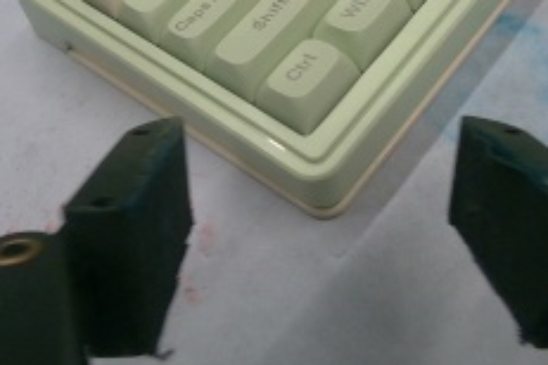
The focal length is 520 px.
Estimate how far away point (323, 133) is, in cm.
12.6
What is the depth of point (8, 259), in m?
0.073
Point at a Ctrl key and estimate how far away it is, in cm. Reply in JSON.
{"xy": [309, 81], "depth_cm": 12.5}
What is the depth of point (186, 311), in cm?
13.6
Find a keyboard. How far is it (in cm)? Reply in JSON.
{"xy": [285, 20], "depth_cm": 13.5}
